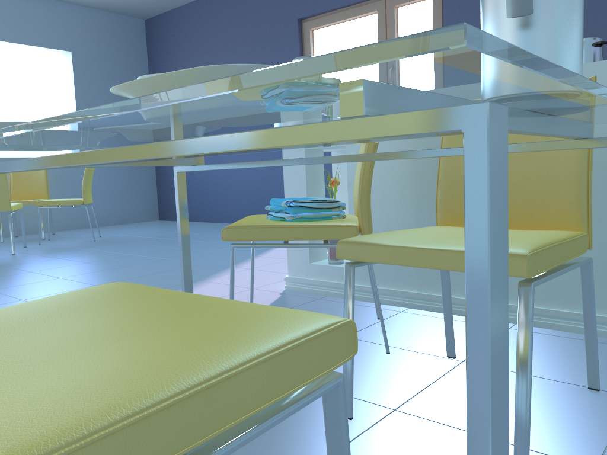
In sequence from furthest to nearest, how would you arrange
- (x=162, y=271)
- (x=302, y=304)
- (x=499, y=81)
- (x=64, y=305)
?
(x=162, y=271) > (x=302, y=304) > (x=64, y=305) > (x=499, y=81)

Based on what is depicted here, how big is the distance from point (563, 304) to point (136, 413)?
159 centimetres

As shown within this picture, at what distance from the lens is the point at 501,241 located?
0.32m

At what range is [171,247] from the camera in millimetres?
4036

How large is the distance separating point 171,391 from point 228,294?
2011 mm

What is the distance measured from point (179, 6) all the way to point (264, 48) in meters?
1.49

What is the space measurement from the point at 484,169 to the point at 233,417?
0.81ft

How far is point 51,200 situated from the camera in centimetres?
458

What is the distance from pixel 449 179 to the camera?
1309 mm

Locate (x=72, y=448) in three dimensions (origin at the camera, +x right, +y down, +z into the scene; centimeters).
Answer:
(-13, 12, 29)

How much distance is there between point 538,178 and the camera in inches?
46.2

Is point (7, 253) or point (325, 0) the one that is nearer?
point (7, 253)

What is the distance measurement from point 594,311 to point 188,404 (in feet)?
3.50

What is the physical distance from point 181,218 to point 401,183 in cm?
84

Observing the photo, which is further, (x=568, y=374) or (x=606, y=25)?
(x=606, y=25)

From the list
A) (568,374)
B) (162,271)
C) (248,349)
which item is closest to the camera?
(248,349)

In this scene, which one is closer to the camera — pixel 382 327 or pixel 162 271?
pixel 382 327

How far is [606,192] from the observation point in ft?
4.97

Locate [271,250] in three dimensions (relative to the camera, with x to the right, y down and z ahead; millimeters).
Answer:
(-224, 158, 3646)

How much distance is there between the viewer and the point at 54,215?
18.9 feet

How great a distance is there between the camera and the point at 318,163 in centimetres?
118

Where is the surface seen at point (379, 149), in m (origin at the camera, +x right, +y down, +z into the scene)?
(0.29, -0.30, 1.99)

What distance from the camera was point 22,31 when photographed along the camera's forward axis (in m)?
5.44
